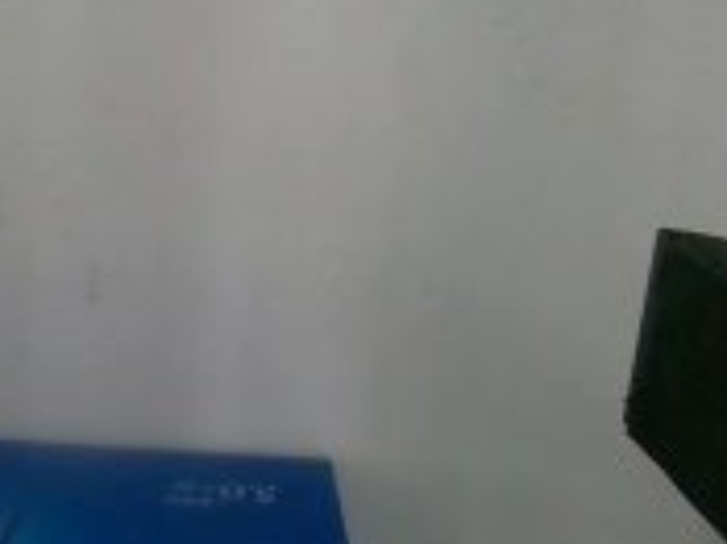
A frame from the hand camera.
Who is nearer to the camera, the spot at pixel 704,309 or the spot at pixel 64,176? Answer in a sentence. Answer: Of the spot at pixel 704,309 and the spot at pixel 64,176, the one in front from the camera's view is the spot at pixel 704,309.
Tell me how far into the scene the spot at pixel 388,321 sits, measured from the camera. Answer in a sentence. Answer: The distance between the camera and the spot at pixel 388,321 comes out to 302 millimeters.
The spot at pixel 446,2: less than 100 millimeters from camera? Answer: no
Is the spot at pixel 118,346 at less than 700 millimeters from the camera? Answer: yes
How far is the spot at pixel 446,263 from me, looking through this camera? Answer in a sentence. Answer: From the lens, the spot at pixel 446,263 is about 301 millimeters away.
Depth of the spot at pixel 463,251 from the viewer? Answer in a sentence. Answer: Relative to the camera, the spot at pixel 463,251 sits at a depth of 300 millimeters.
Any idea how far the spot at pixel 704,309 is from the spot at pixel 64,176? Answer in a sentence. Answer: The direct distance between the spot at pixel 704,309 and the spot at pixel 64,176 works out to 224 millimeters.
